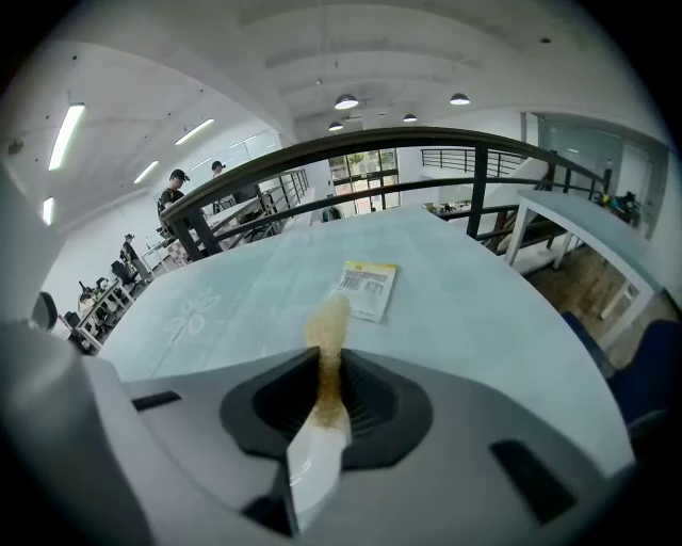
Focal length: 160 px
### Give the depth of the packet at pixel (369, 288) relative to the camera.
22.5 cm

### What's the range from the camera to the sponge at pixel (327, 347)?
10.2 cm

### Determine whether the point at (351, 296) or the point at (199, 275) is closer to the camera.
the point at (351, 296)

